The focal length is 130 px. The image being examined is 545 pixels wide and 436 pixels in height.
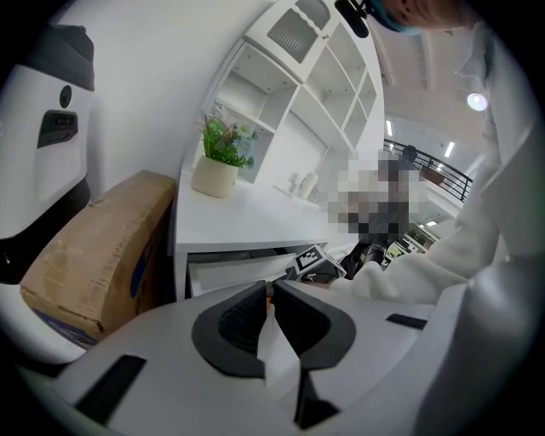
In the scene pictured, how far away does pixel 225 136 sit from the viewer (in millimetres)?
202

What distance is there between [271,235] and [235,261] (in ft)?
0.416

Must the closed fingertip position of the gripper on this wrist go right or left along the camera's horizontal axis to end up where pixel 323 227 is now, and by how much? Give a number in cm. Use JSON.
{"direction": "right", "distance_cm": 18.6}

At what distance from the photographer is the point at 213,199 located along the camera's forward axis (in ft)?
0.859

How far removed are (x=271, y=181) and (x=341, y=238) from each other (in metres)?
0.598

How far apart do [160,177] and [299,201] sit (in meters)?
0.751

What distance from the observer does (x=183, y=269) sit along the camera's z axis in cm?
15.8

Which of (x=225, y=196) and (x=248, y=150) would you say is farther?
(x=225, y=196)

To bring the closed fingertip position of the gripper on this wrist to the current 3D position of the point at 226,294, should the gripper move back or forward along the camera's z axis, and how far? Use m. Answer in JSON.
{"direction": "back", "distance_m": 0.032}

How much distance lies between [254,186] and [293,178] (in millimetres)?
507

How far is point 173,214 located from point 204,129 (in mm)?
538

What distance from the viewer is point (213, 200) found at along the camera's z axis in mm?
260

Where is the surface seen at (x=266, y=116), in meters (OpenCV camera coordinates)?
(-0.022, -0.494, 0.523)

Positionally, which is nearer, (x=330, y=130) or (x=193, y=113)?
(x=193, y=113)

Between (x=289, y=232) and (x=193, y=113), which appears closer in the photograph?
(x=289, y=232)

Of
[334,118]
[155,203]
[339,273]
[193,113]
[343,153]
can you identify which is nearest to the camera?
[339,273]

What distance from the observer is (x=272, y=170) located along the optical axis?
0.839 meters

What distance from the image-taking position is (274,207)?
41.4 cm

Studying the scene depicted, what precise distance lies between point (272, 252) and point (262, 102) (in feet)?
2.516

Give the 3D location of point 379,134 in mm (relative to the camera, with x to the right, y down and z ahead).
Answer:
(1700, -1327, 1438)

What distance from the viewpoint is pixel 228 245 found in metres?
0.169

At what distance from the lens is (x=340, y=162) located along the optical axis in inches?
36.46

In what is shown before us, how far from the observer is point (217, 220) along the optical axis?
0.657ft

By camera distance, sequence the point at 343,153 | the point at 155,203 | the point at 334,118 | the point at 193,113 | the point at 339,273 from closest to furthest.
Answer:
the point at 339,273 → the point at 155,203 → the point at 193,113 → the point at 334,118 → the point at 343,153

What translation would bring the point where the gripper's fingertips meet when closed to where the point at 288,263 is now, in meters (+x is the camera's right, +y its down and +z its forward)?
(0.054, 0.106, 0.329)

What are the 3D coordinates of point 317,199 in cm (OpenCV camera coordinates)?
(37.8, -15.5, 100.6)

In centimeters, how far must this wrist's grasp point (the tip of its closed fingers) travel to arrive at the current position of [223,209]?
18.1
